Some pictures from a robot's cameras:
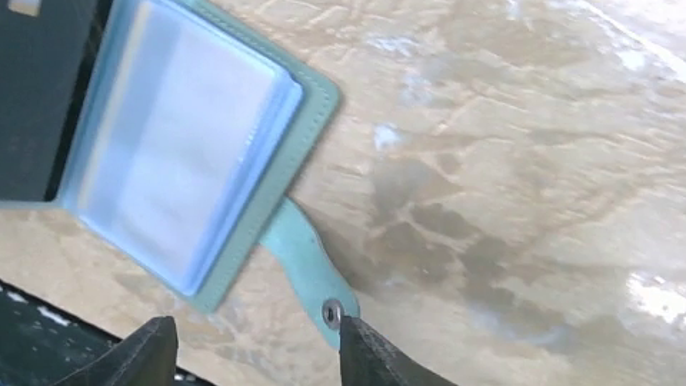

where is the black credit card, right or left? left
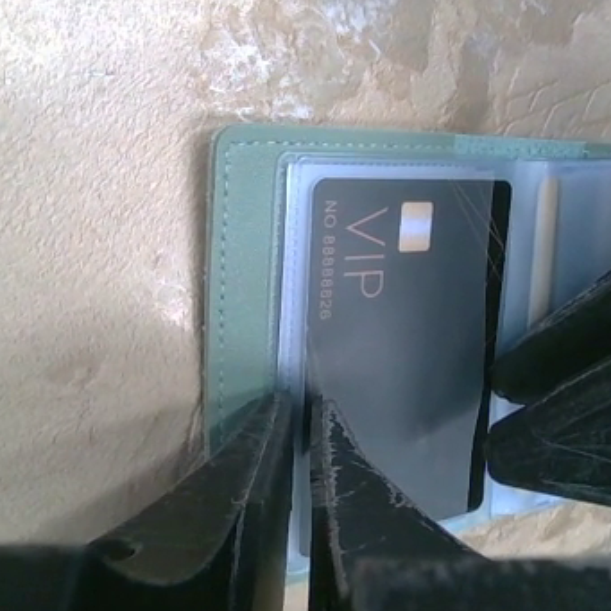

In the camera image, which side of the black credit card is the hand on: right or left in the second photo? left
